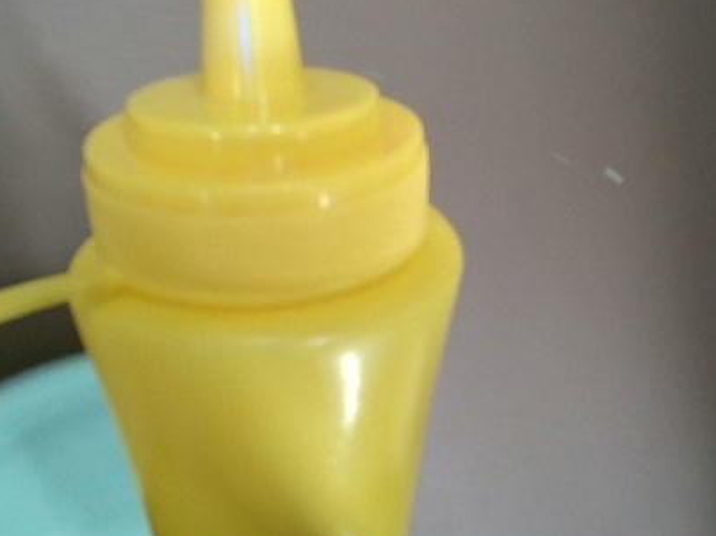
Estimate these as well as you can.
Which one is farther, camera-wise: the bottle seen at (x=268, y=435) or the spot at (x=517, y=228)?
the spot at (x=517, y=228)
Which one is farther, camera-wise: the spot at (x=431, y=301) or the spot at (x=633, y=264)?
the spot at (x=633, y=264)
Which one is farther, camera-wise: the spot at (x=659, y=367) or the spot at (x=157, y=184)?
the spot at (x=659, y=367)
distance from camera to the spot at (x=695, y=52)?
roughly 0.323 m
Straight-line distance, the spot at (x=517, y=228) to the bottle seen at (x=268, y=435)?
roughly 0.249 m
Distance of the spot at (x=517, y=305) from the lens?
roughly 0.326 m
